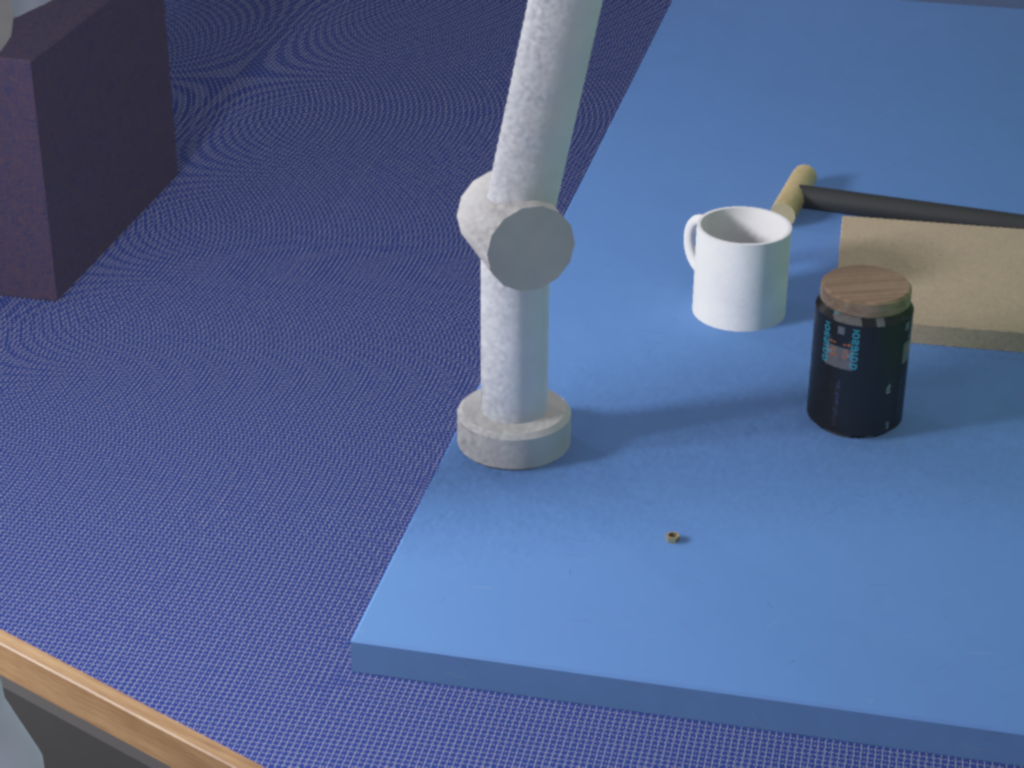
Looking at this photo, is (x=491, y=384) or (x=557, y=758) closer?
(x=491, y=384)

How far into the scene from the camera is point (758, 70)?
2512mm

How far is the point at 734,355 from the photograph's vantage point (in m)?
1.849

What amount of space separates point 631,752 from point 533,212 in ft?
3.658

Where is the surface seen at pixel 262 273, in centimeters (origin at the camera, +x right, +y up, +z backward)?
(-45.3, 20.0, -370.3)

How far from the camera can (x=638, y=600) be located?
1506 mm

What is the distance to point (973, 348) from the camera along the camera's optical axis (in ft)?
6.110

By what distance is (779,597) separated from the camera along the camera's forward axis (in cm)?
151.0

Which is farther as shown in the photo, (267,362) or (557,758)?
(267,362)

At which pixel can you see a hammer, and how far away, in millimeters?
[880,205], 2099 millimeters

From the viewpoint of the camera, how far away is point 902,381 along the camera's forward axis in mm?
1704

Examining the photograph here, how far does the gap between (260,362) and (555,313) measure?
5.081 feet

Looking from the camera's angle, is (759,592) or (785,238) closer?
(759,592)

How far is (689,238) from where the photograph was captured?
76.93 inches

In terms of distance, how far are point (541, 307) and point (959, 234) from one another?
59.3 cm

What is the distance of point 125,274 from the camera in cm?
369.7

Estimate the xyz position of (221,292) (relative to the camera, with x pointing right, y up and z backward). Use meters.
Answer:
(-0.517, 0.163, -3.633)

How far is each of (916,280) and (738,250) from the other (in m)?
0.201
